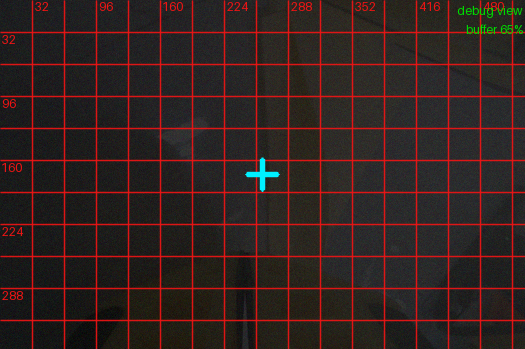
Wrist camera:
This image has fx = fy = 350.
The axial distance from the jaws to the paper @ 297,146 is 0.019 m.
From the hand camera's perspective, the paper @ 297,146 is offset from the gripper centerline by 0.027 m up.
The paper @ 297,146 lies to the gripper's right.
